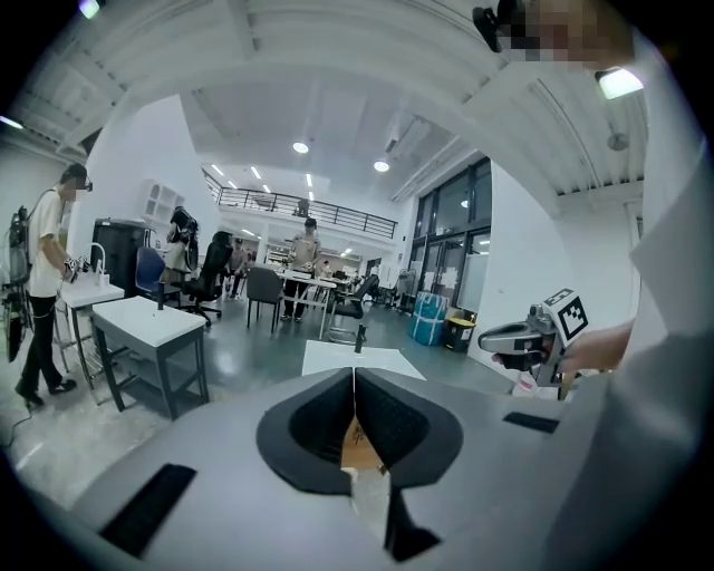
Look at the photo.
| real distance point 455,228 to point 486,365 | 3.34 metres. |
| point 455,228 camera depth | 3.85 metres. |
| camera depth of point 475,205 | 3.39 metres. |
| point 472,265 depth (from camera) | 3.33 metres. |
